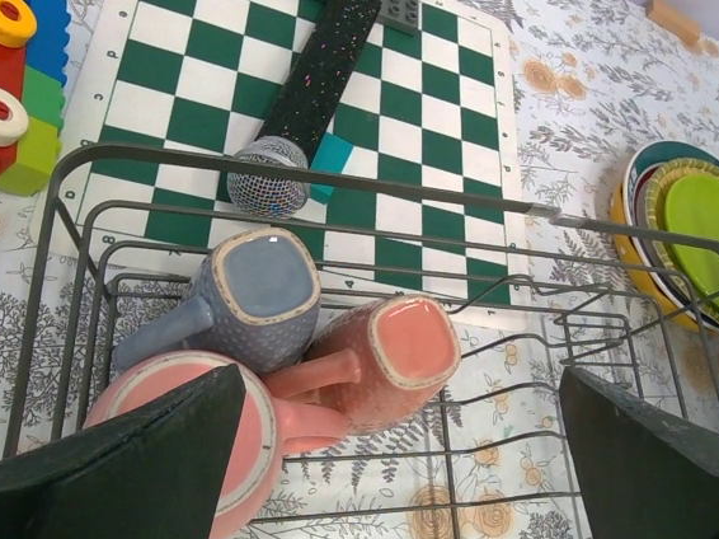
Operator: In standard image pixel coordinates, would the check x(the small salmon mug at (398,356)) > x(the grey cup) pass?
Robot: yes
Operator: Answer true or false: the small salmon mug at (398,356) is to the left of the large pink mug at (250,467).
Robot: false
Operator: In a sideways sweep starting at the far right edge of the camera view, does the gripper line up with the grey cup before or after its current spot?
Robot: after
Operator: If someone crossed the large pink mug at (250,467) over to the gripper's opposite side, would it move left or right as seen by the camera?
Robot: right
